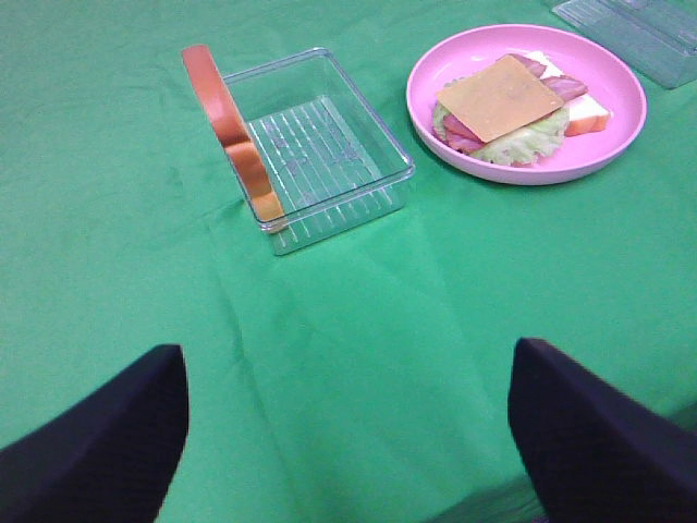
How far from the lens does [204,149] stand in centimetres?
52.1

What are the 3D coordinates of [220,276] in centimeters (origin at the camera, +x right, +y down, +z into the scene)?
(-10.1, 3.1, 42.9)

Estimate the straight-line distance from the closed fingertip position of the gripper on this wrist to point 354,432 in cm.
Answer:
24.6

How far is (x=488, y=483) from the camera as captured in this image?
327 millimetres

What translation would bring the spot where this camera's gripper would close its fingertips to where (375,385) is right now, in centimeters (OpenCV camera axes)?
(1.9, 6.9, 24.6)

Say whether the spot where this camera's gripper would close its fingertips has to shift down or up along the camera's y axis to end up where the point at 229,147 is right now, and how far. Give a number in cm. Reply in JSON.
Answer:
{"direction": "up", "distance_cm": 9.4}

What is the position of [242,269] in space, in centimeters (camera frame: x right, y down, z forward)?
(-8.4, 2.6, 43.2)

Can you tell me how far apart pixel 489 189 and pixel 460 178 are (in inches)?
1.08

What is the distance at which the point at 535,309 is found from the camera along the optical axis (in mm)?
393

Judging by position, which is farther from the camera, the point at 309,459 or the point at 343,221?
the point at 343,221

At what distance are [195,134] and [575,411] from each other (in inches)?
19.72

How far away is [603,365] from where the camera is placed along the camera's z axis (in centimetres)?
36.5

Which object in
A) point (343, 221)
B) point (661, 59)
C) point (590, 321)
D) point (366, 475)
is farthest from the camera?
point (661, 59)

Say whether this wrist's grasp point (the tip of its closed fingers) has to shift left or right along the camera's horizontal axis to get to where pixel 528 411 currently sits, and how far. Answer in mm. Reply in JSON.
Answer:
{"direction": "right", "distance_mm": 37}

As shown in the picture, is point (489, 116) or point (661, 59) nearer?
point (489, 116)

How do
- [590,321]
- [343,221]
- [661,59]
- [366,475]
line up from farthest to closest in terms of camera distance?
[661,59] > [343,221] > [590,321] > [366,475]

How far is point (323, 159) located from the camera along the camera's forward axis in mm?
502

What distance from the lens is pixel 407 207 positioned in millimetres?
460

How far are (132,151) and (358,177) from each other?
22.5 centimetres

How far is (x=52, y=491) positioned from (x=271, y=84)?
1.646 feet

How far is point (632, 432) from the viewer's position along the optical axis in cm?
8.0

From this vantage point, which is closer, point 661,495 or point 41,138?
point 661,495

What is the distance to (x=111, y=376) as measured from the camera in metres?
0.384

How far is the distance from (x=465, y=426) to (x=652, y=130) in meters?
0.335

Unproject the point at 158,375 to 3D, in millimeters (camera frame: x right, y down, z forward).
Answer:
(-36, 26, 102)

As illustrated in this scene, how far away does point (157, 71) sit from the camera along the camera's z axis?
605 mm

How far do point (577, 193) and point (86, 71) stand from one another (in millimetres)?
536
